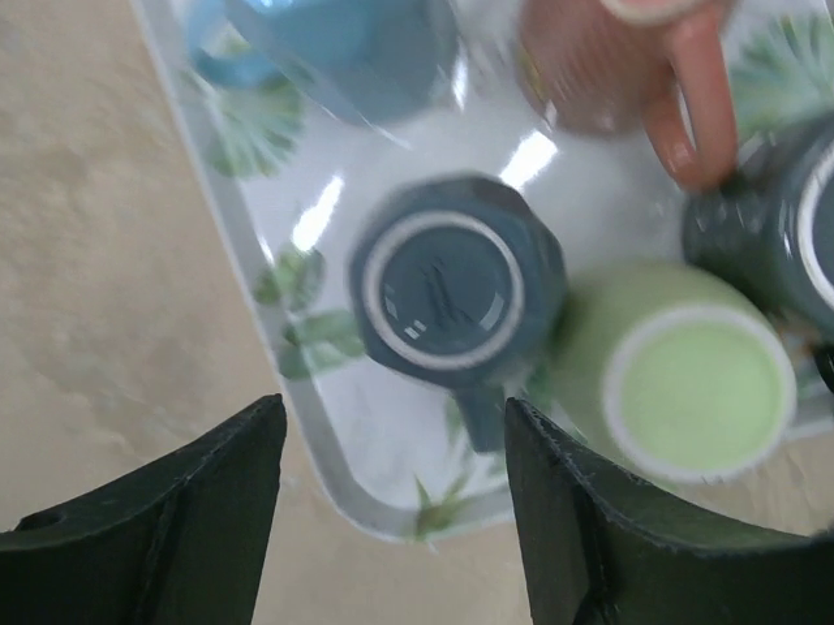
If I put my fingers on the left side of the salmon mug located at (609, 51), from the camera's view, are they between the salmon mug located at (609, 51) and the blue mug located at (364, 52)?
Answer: Yes.
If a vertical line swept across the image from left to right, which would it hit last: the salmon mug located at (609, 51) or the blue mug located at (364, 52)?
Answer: The salmon mug.
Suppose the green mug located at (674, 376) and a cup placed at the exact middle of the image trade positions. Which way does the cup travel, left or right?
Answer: Right.
